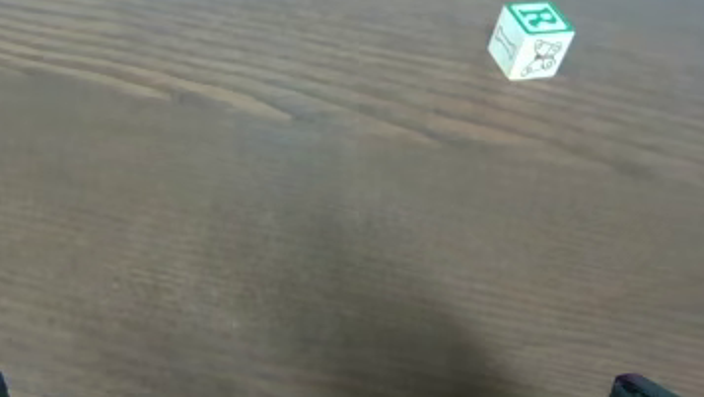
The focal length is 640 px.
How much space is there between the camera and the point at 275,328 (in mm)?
243

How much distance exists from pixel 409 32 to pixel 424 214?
0.136 meters

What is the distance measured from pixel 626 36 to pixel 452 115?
0.148 metres

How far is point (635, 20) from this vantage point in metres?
0.419

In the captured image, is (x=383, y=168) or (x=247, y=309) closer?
(x=247, y=309)

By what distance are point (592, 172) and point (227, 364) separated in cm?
19.9

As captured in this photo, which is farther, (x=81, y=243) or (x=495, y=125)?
(x=495, y=125)

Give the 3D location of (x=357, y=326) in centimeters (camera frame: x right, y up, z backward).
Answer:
(0.2, -4.9, -24.9)

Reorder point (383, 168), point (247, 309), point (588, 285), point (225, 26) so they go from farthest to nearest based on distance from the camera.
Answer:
point (225, 26) → point (383, 168) → point (588, 285) → point (247, 309)

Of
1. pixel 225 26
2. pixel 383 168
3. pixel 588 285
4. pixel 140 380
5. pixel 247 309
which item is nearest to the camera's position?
pixel 140 380

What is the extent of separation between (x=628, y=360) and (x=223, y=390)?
15.5 centimetres

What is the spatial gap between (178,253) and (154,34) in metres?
0.148

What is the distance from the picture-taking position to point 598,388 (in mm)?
247

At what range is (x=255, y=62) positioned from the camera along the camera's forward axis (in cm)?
34.1

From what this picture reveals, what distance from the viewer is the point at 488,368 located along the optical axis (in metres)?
0.246

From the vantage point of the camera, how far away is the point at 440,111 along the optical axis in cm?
33.6

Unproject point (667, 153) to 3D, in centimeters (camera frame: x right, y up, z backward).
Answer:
(16.0, 2.3, -33.9)

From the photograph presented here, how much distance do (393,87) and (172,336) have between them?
17.8 cm

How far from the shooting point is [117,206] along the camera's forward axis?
26.8cm

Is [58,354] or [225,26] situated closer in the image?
[58,354]

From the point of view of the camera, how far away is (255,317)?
245 mm

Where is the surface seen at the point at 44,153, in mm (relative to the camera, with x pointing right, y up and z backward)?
(-141, 21, -281)

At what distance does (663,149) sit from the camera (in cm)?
34.0
